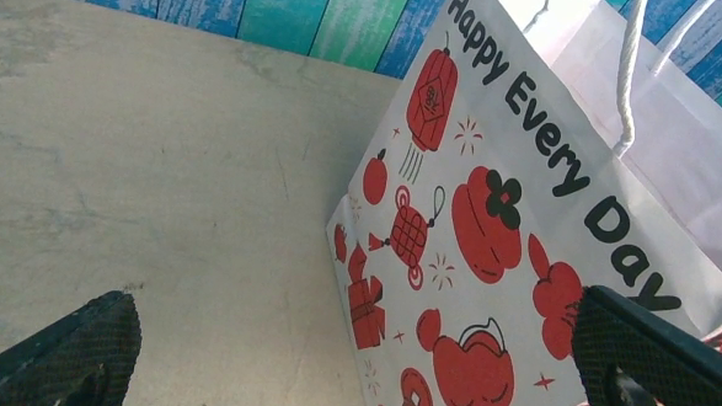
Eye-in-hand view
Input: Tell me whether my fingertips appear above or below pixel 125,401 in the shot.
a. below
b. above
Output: b. above
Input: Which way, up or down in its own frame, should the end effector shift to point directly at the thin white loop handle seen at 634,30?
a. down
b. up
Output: b. up
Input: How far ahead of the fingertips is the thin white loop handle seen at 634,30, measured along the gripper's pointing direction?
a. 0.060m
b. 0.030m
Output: a. 0.060m
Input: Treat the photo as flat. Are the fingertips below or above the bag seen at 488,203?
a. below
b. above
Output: a. below
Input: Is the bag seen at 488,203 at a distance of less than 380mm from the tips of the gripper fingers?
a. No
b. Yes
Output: b. Yes
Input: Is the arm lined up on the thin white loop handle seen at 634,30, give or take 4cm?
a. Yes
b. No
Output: b. No
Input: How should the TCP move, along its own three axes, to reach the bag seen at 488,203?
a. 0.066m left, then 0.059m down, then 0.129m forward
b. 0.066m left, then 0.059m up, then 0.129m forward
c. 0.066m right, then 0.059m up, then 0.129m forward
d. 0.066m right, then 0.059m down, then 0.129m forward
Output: d. 0.066m right, then 0.059m down, then 0.129m forward
